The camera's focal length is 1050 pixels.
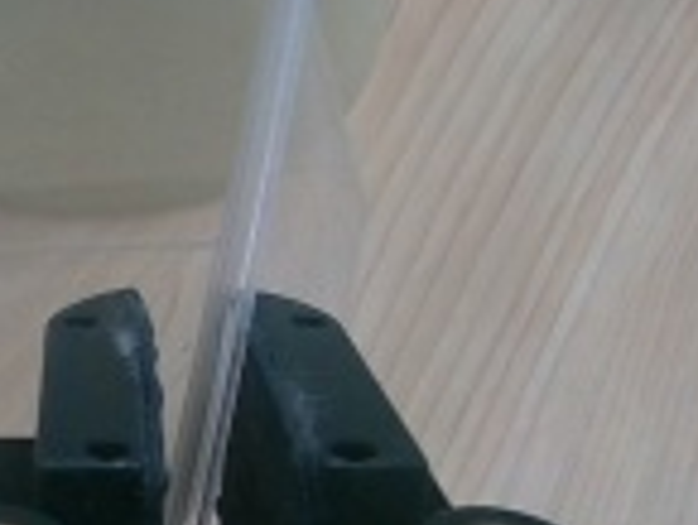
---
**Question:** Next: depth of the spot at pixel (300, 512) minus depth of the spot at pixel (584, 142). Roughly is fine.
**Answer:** -182 millimetres.

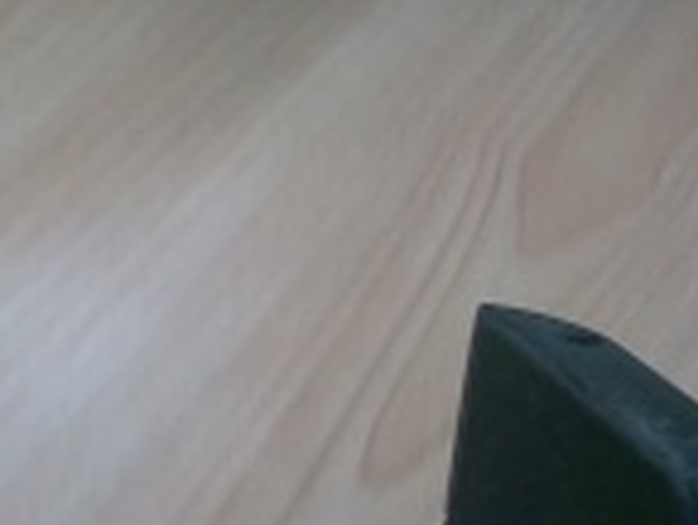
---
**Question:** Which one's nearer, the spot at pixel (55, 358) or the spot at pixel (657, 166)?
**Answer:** The spot at pixel (55, 358).

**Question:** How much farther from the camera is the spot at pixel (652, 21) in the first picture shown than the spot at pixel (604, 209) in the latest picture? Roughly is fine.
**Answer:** 81 millimetres.

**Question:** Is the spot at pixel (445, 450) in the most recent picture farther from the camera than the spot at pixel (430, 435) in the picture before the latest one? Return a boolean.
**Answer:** False

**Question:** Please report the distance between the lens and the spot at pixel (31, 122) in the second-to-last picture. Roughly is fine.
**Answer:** 227 millimetres.

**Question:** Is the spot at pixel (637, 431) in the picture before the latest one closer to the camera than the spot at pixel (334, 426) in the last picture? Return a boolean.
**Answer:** False

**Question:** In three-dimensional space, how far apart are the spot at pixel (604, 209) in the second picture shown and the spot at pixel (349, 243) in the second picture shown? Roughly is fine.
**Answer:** 49 millimetres.

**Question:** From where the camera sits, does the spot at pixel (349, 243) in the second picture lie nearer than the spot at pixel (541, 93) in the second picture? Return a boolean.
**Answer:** True

